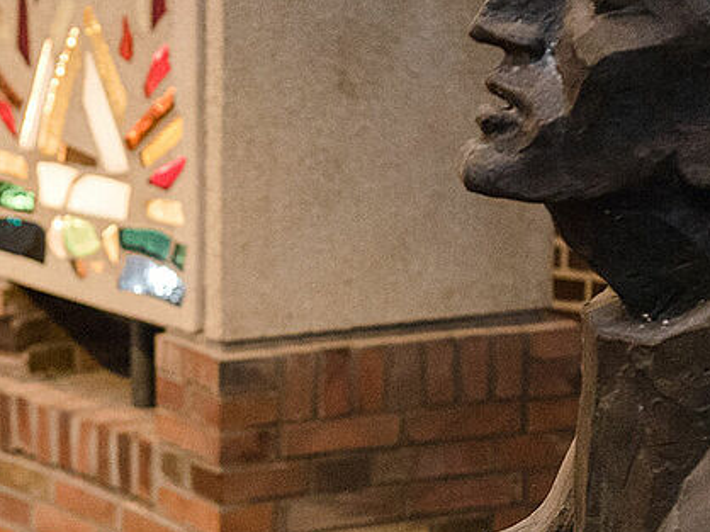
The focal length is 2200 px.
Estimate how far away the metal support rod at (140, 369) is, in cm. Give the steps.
Endpoints: (142, 322), (142, 408)
Actual size ≈ 17.0 cm
Apparent size = 408 - 322 = 86 px
Depth = focal length * actual size / apparent size = 2200 * 17.0 / 86 = 434.9 cm
